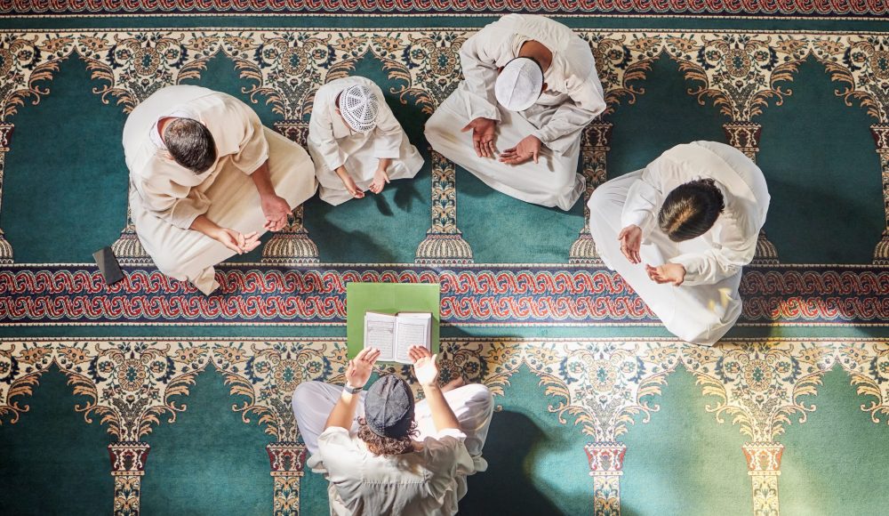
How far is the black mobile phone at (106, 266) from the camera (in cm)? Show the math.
Edge pixels: (100, 249), (117, 282)
Actual size across the line of sight ≈ 17.9 cm
Size in the image = √((117 − 100)² + (282 − 249)²) = 37 px
Focal length ≈ 650 px
Distance from the camera = focal length × actual size ÷ size in the image = 650 × 17.9 ÷ 37 = 314.5 cm
